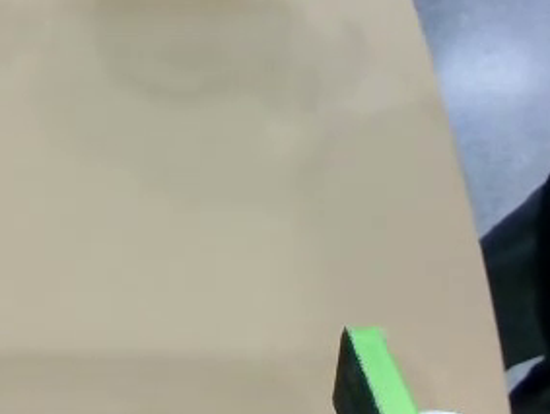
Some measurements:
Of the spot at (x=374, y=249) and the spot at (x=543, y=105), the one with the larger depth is the spot at (x=543, y=105).
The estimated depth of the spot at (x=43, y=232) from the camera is 0.530 m.
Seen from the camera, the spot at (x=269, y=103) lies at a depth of 0.618 m.
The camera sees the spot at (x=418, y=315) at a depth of 0.543 m.
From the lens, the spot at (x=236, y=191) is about 0.572 m away.
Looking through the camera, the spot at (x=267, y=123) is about 0.607 m away.
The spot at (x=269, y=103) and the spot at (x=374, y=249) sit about 0.159 m from each other.
